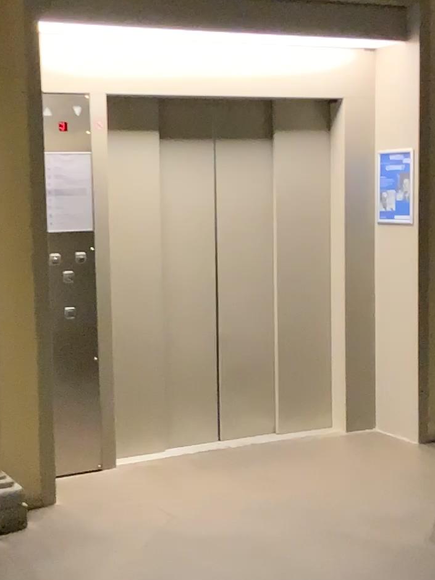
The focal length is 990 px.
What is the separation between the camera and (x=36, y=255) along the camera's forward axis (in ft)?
15.8

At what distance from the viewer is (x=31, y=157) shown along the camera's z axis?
4.76 m

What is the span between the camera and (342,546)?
14.1 ft

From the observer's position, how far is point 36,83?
483 centimetres
